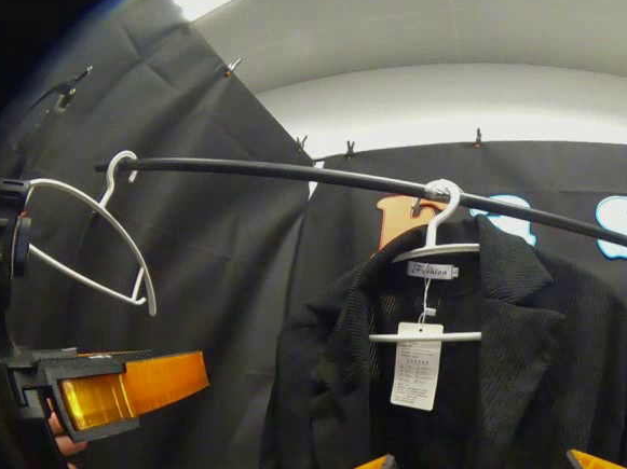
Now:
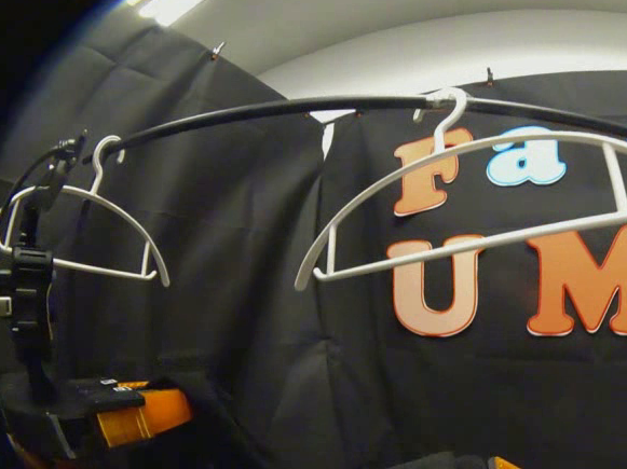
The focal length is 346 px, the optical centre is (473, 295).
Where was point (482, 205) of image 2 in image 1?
hidden
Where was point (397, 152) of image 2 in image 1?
[380, 204]
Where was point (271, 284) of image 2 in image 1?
[244, 314]
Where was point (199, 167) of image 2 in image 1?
[193, 187]
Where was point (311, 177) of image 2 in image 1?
[295, 214]
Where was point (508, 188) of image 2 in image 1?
hidden
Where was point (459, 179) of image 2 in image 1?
hidden
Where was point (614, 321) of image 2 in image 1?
hidden
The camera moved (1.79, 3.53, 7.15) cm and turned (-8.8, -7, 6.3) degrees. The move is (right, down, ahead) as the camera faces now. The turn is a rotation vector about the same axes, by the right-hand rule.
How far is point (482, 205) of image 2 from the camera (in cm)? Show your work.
Same point in image 1: hidden, so can't triangulate
Depth by eye ≈ 102.1 cm
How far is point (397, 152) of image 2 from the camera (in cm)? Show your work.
Same point in image 1: (380, 204)
Lens distortion: too large to triangulate
Depth by eye ≈ 115.9 cm
